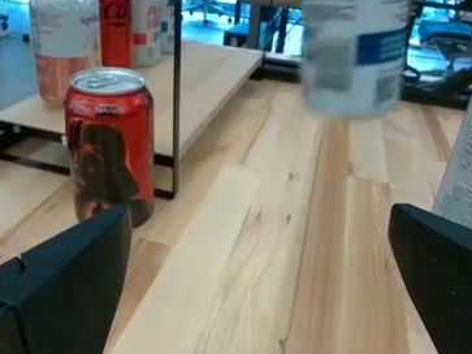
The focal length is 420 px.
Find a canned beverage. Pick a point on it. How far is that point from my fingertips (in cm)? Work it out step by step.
Where the fingertips would meet: pixel (261, 221), depth ≈ 11.0 cm
Canned beverage: pixel (109, 120), depth ≈ 28.2 cm
Ahead = object depth - fingertip depth = 28.2 - 11.0 = 17.2 cm
Right of the fingertips ≈ -8.5 cm
Down from the fingertips ≈ -3.8 cm
Distance = √(ahead² + right² + down²) = √(17.2² + (-8.5)² + (-3.8)²) = 19.6 cm
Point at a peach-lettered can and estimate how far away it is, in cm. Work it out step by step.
Pixel: (64, 7)
Edges: (33, 43), (99, 43)
Size in the image = 99 - 33 = 66 px
Actual size ≈ 6.2 cm
Distance = focal length · actual size / size in the image = 420 · 6.2 / 66 = 39.5 cm
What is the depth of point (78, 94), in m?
0.282
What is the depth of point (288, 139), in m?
0.520
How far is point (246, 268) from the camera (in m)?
0.313
